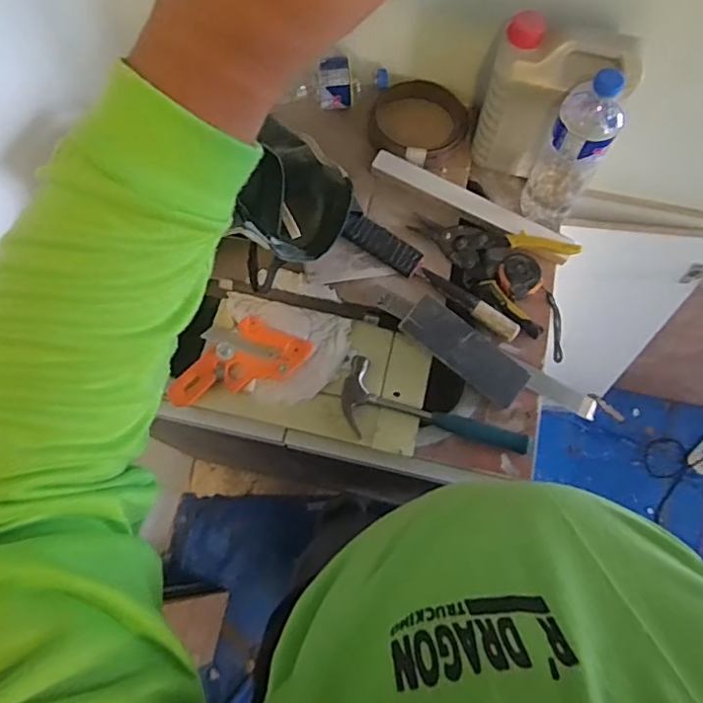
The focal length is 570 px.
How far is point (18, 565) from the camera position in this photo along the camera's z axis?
0.229 metres

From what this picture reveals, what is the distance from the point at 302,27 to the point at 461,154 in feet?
2.298

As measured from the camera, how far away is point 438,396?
30.67 inches

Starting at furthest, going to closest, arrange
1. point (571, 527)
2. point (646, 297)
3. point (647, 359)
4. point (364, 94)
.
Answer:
point (647, 359) > point (646, 297) > point (364, 94) > point (571, 527)

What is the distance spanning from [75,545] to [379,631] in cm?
13.6

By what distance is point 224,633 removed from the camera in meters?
1.513

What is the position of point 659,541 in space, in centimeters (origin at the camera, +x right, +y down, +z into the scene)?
(19.0, 11.5, 35.6)

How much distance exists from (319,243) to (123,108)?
0.570 metres

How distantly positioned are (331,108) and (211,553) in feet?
3.966

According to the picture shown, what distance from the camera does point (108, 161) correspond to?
21.6 cm

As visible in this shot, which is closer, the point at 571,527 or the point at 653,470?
the point at 571,527

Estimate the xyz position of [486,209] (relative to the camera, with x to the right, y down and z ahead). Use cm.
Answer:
(20.3, -21.5, 82.9)

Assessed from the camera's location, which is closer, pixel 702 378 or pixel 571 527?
pixel 571 527

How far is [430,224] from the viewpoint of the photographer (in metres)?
0.819

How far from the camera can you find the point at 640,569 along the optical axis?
12.41 inches

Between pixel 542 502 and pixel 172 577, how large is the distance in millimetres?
1353

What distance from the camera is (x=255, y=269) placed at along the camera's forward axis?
777mm

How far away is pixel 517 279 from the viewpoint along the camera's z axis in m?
0.784

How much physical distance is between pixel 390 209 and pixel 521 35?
0.291m

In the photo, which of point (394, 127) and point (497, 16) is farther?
point (394, 127)

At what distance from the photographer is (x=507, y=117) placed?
755mm

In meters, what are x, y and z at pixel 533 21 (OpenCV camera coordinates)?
(0.225, -0.408, 0.656)

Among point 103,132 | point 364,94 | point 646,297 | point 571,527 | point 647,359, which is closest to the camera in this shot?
point 103,132
